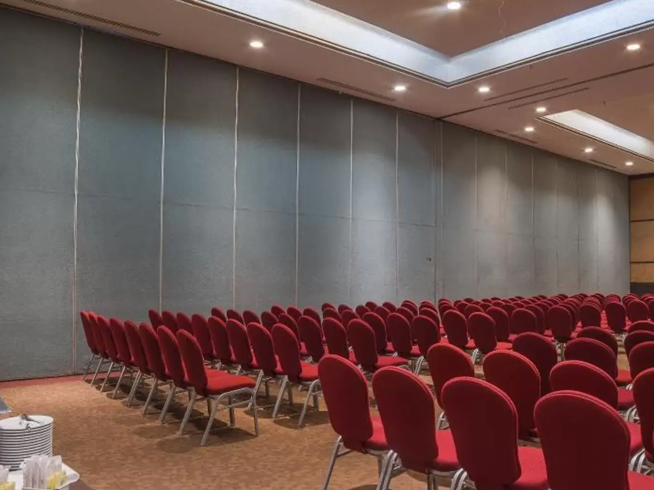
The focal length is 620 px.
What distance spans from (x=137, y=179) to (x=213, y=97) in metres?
1.90

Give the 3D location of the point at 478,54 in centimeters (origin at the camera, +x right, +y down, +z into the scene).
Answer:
(266, -329, 1071)

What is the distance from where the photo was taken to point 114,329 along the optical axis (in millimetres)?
7208

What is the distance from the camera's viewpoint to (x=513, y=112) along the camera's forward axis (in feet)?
42.1

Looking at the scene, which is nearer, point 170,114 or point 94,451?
point 94,451

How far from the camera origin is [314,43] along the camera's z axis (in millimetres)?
9435

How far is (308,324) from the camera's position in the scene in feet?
23.0

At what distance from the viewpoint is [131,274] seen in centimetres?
942

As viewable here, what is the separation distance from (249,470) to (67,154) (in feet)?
19.8

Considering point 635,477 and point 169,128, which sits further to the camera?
point 169,128

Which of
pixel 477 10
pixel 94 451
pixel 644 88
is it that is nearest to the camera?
pixel 94 451

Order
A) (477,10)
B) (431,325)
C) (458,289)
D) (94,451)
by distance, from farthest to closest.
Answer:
(458,289) → (477,10) → (431,325) → (94,451)

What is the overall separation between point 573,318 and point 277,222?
518cm

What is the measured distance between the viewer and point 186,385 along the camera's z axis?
555 cm

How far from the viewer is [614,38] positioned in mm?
8539

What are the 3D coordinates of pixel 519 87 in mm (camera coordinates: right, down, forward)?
(3497, -2834, 11027)

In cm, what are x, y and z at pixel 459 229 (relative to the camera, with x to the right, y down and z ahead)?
(311, -34, 1412)

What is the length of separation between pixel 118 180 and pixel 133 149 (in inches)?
20.9

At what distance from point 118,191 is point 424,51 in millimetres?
5580

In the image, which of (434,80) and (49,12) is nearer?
(49,12)

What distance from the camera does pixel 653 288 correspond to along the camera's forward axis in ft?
60.7

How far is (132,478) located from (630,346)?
3.94 meters

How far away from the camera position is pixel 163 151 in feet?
32.2
